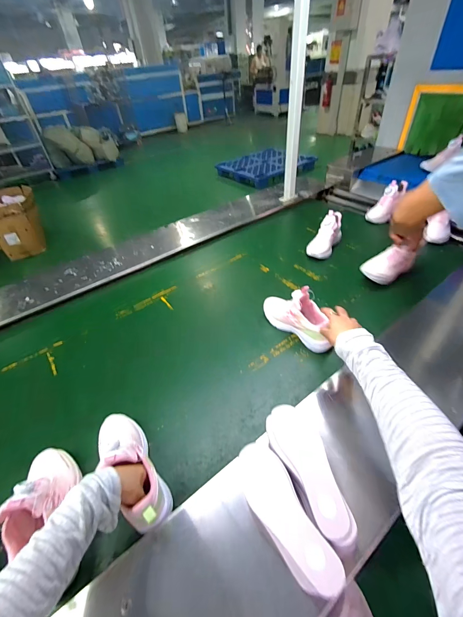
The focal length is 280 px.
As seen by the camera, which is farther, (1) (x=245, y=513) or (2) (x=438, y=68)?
(2) (x=438, y=68)

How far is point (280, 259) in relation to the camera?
1.081 metres

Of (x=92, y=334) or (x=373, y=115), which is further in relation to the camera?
(x=373, y=115)

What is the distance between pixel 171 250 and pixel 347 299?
725 mm

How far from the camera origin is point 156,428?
24.52 inches

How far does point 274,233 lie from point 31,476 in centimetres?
112.5

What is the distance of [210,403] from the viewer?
660 millimetres

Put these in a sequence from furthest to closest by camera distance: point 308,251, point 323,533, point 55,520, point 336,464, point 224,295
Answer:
point 308,251
point 224,295
point 336,464
point 323,533
point 55,520

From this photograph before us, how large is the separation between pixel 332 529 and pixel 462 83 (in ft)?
5.973

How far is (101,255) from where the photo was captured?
3.723 feet

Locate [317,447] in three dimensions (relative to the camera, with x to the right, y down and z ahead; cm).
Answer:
(15.4, 25.0, 49.3)

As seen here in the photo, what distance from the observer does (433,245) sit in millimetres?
1109

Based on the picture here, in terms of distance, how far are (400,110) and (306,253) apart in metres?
1.151

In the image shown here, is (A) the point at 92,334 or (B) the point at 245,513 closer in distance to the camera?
(B) the point at 245,513

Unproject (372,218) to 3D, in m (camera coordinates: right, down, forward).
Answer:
(0.627, -0.401, 1.221)

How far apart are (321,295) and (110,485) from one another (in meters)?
0.761

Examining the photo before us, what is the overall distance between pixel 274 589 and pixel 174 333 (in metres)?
0.609

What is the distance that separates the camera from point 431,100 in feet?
4.495

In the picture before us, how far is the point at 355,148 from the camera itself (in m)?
1.974

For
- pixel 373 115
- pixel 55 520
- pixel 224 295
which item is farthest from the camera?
pixel 373 115

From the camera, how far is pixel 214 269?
1.060 metres

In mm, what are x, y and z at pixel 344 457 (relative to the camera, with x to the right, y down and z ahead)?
(256, 339, 625)

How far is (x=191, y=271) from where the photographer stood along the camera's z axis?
1.047 meters
